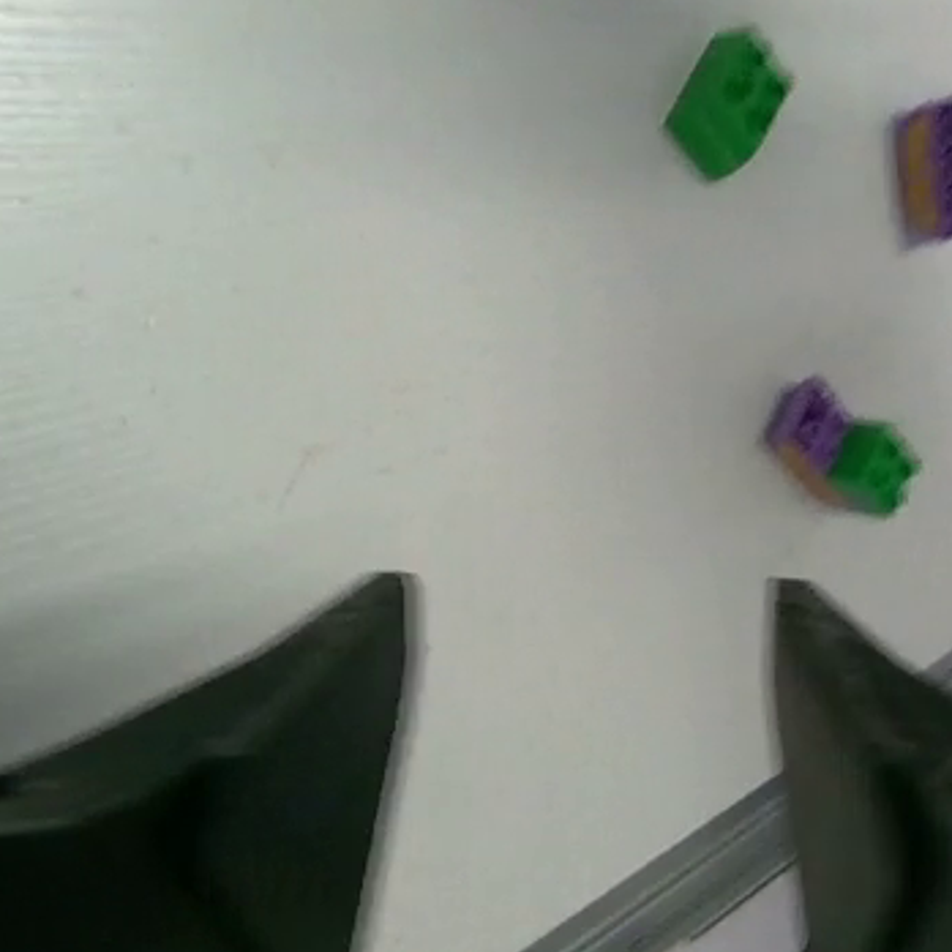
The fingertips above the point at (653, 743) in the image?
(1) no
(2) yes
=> 2
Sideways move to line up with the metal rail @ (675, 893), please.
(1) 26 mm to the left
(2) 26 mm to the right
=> 2
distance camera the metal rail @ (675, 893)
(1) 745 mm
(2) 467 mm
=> 2
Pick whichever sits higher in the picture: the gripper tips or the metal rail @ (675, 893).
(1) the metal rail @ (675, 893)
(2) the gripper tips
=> 2
